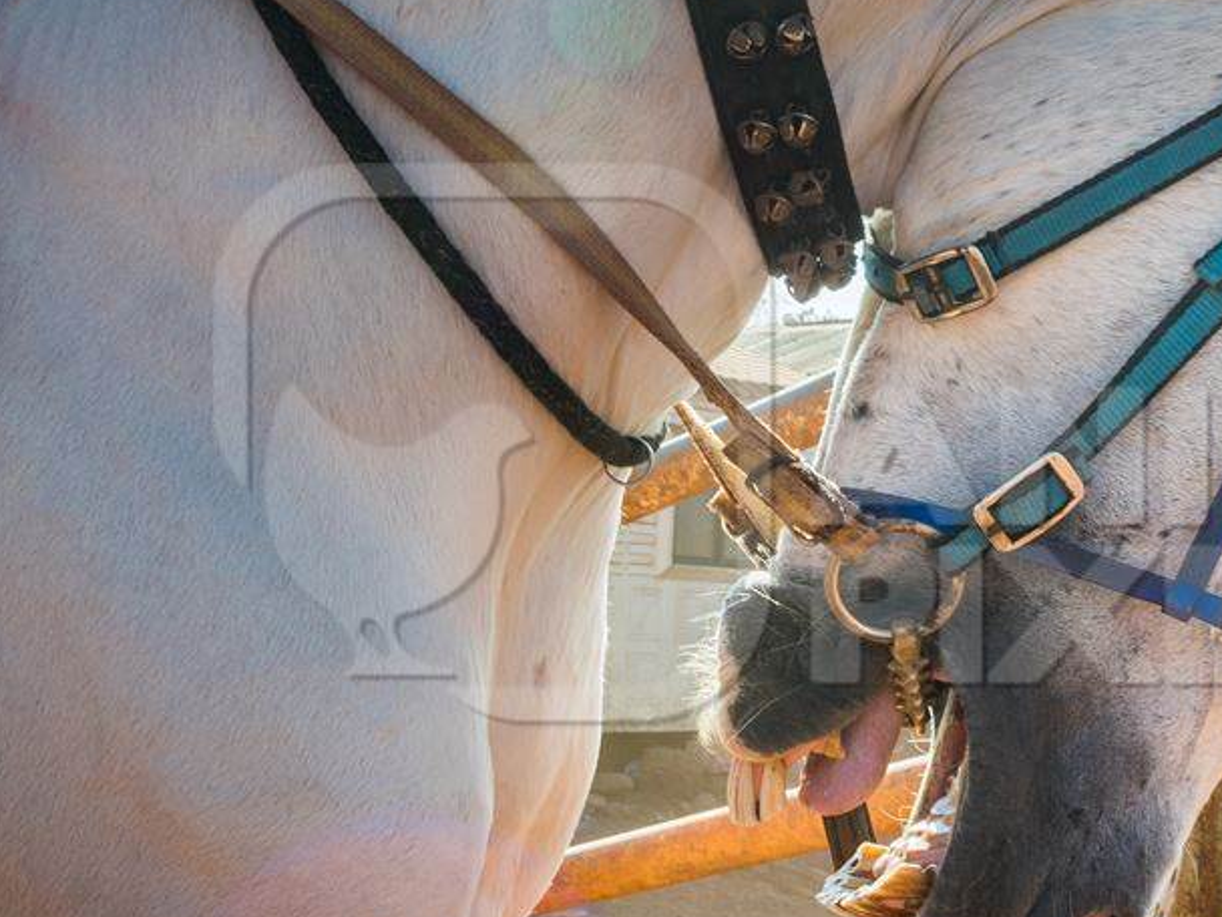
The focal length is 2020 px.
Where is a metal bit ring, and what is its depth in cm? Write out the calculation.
Location: (885, 632)
Endpoints: (829, 600), (961, 580)
Apparent size = sqrt((961 - 829)**2 + (600 - 580)**2) = 134 px
Real size ~ 6.2 cm
Distance from the camera = focal length * real size / apparent size = 2020 * 6.2 / 134 = 93.5 cm
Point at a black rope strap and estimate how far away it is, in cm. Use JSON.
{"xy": [348, 127], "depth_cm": 90.6}
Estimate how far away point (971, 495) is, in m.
0.944
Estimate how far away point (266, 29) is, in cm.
91.5
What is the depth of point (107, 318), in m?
0.853
